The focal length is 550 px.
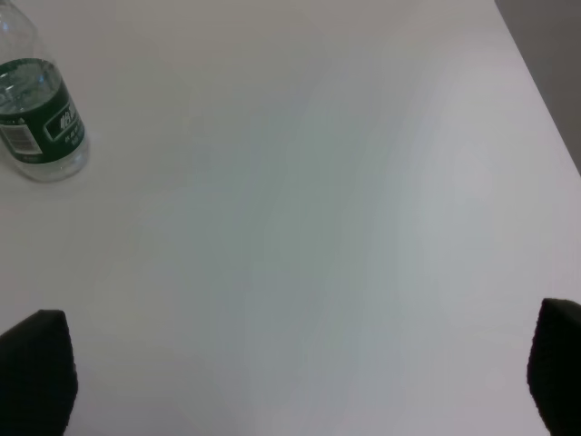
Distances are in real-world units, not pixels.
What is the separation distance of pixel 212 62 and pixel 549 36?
1.607 feet

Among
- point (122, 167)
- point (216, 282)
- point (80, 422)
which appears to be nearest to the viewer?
point (80, 422)

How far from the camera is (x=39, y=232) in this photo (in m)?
0.409

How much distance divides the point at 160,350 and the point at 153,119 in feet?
0.715

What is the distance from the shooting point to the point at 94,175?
0.442 m

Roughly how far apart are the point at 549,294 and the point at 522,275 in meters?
0.021

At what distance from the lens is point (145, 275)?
386 mm

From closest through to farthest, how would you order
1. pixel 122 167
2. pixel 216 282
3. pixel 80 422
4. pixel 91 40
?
pixel 80 422, pixel 216 282, pixel 122 167, pixel 91 40

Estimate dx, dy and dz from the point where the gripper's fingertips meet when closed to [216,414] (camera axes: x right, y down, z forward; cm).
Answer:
(-4.8, 8.4, 20.8)

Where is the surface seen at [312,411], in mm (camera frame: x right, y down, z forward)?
(14, 113, 329)

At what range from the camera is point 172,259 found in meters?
0.394

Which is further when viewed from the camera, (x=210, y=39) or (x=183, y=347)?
(x=210, y=39)

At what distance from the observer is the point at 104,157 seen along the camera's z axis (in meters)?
0.454

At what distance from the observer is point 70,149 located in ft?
1.364

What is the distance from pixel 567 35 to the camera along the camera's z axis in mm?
748

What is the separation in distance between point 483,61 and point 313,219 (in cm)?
25.2

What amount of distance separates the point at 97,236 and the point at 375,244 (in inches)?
8.07

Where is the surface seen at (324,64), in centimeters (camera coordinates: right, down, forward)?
(3.5, -15.0, 52.7)

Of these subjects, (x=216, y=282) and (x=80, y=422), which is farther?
(x=216, y=282)

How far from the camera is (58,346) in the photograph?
0.112 meters

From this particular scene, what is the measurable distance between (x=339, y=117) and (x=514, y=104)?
6.16 inches

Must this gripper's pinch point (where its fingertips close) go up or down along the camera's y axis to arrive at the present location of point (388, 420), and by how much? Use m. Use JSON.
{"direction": "down", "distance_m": 0.087}

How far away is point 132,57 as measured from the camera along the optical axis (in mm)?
535

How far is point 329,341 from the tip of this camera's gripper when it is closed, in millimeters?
241

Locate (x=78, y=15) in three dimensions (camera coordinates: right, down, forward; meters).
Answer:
(-0.219, -0.214, 0.577)

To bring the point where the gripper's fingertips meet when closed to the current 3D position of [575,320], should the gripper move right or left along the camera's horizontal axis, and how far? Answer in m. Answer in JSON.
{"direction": "right", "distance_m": 0.051}

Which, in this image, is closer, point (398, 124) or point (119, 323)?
point (119, 323)
